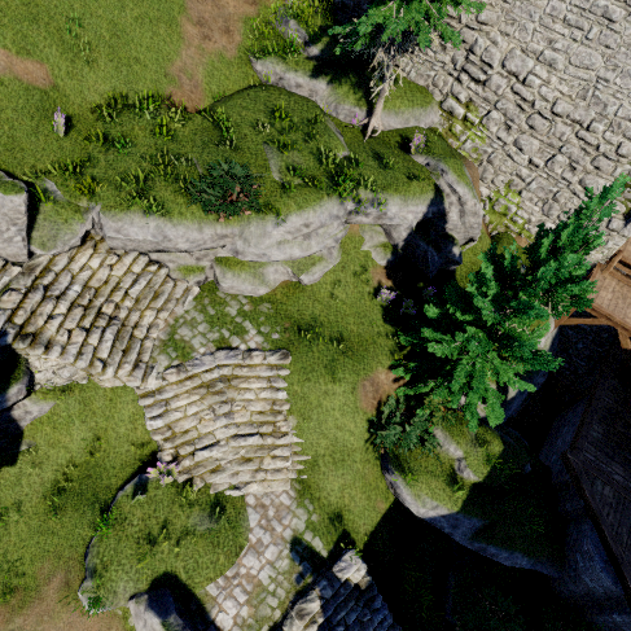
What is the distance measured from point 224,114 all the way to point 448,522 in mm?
14549

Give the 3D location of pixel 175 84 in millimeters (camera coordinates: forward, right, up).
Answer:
(14129, -4738, 7820)

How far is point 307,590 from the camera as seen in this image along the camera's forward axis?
10.9 meters

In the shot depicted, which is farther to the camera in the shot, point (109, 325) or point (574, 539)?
point (574, 539)

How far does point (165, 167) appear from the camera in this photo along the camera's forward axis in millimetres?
12373

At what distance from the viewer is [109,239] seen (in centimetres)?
1153

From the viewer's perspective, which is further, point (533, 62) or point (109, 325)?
point (533, 62)

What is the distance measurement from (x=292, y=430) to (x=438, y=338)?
5066mm

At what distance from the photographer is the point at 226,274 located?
13181mm

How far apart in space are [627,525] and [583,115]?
504 inches

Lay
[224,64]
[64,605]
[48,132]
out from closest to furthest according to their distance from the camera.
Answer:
[64,605] → [48,132] → [224,64]

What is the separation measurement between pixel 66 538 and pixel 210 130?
12.5 meters

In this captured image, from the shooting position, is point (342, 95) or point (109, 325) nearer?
point (109, 325)

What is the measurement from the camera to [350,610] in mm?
11112

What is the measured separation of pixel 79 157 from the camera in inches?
475

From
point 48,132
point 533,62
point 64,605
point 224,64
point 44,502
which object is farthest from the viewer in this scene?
point 224,64

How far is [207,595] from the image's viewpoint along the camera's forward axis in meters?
10.4

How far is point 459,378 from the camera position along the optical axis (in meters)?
11.0

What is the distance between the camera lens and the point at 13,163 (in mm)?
11032

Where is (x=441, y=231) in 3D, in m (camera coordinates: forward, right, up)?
(14.27, 4.36, 2.92)

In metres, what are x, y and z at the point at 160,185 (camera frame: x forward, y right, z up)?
(11.93, -4.44, 3.70)

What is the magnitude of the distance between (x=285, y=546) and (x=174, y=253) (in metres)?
9.11

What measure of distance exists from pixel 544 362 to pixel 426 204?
237 inches
